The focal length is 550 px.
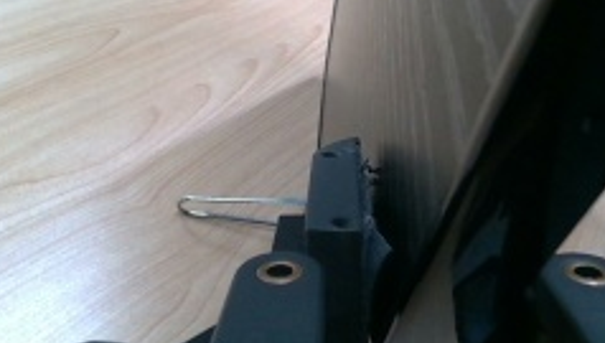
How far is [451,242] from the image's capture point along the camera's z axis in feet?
0.221

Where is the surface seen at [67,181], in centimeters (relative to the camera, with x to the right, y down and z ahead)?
(-11.5, 0.5, 28.1)

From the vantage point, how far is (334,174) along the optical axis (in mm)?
99

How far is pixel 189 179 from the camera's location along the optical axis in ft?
1.017

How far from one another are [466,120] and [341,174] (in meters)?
0.039

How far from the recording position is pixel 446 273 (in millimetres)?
70

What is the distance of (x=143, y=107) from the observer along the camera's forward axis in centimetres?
32.8

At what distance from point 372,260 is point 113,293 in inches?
7.74

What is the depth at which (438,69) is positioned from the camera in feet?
0.250

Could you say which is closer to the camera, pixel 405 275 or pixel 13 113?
pixel 405 275

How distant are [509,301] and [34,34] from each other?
331 millimetres

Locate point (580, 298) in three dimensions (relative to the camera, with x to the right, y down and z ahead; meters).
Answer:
(0.036, 0.016, 0.068)

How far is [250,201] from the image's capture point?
0.317 m

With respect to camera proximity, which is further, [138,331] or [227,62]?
[227,62]

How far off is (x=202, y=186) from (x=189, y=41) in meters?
0.117

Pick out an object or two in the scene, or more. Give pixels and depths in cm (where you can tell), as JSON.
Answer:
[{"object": "bent wire clip", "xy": [230, 209]}, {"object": "board", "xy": [441, 92], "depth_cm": 7.4}]

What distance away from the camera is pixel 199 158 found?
32.2 centimetres

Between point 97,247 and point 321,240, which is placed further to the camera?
point 97,247
